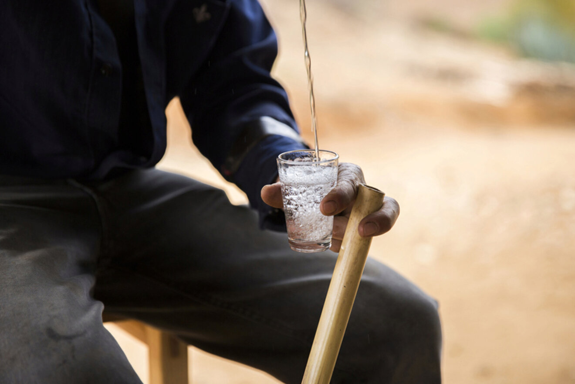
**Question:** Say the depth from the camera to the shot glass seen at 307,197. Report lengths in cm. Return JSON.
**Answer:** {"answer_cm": 64.8}

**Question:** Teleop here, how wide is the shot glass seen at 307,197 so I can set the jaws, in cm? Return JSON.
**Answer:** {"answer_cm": 4.1}

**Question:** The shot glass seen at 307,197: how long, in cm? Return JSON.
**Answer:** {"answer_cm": 7.7}

